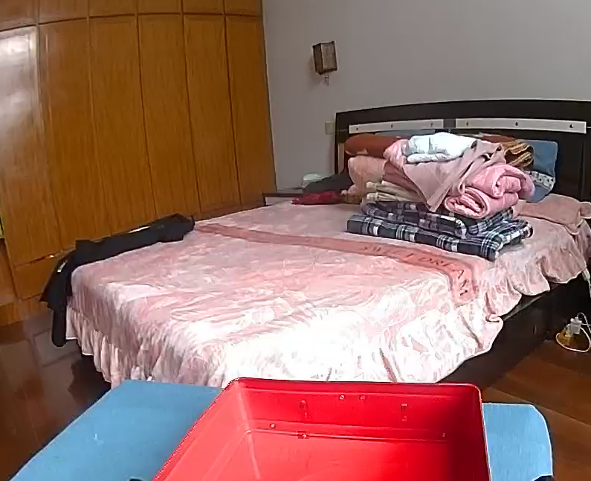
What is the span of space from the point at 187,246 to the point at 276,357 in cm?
108.2

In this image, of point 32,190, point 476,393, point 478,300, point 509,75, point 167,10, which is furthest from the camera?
point 167,10

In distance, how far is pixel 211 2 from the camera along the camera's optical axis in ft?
11.45

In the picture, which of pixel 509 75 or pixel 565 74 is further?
pixel 509 75

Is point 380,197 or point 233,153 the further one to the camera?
point 233,153

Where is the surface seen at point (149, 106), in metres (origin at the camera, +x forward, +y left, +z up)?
(3.300, 1.116, 1.071)

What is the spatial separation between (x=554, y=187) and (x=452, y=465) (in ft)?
6.97

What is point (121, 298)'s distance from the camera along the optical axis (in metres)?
1.23

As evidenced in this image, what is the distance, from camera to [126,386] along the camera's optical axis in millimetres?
608

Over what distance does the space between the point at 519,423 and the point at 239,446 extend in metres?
0.30

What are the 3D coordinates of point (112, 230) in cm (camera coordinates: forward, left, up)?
(320.9, 134.6, 12.7)

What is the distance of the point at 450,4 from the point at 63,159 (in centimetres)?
269.1

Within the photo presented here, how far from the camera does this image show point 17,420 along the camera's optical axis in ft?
5.18

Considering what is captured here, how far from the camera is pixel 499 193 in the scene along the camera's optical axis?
1317 mm

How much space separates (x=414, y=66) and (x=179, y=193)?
1.96 metres

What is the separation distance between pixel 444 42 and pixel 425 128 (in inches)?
22.63

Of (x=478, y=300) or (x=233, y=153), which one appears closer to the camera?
(x=478, y=300)

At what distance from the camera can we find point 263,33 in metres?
3.84

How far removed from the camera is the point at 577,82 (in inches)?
76.71

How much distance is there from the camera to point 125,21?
10.081ft

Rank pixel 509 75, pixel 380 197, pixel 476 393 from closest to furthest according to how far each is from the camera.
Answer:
pixel 476 393 < pixel 380 197 < pixel 509 75

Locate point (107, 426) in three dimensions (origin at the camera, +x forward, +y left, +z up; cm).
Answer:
(50.4, 24.2, -21.8)

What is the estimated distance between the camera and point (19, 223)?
277.2cm
